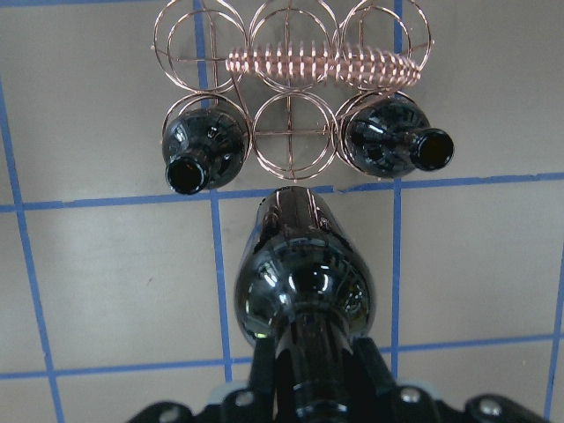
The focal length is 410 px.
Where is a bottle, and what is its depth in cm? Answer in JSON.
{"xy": [390, 140], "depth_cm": 32.8}
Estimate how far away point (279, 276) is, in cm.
18.2
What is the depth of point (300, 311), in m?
0.161
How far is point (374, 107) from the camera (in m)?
0.359
